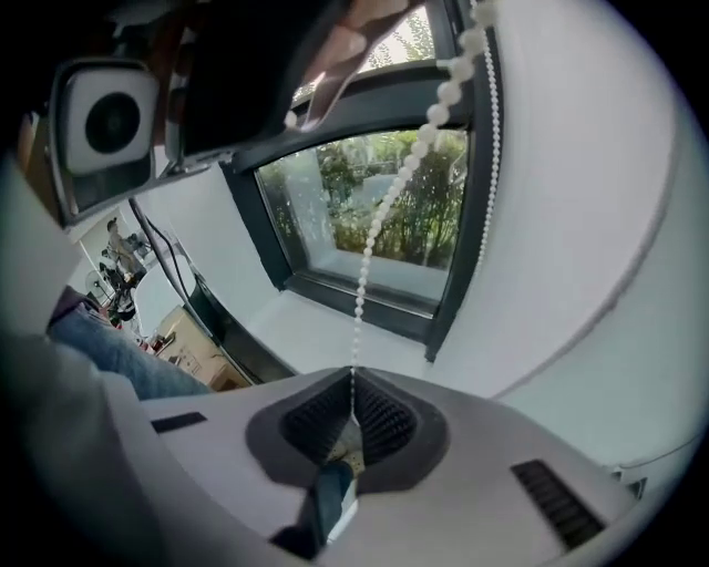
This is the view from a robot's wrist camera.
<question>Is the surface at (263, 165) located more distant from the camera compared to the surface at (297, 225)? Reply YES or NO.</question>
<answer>NO</answer>
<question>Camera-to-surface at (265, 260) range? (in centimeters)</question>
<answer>72.9</answer>
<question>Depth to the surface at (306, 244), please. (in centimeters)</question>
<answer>87.9</answer>
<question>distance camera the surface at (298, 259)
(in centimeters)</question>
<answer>87.5</answer>
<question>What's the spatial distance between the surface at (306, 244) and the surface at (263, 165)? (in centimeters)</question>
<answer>45.5</answer>
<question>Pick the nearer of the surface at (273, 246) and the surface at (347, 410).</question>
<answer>surface at (347, 410)</answer>
